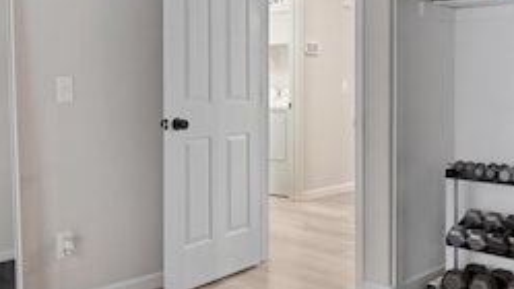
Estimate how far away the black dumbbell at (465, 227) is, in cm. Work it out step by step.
Endpoints: (471, 209), (471, 249)
Actual size ≈ 21.7 cm
Apparent size = 249 - 209 = 40 px
Focal length ≈ 660 px
Depth = focal length * actual size / apparent size = 660 * 21.7 / 40 = 358.1 cm
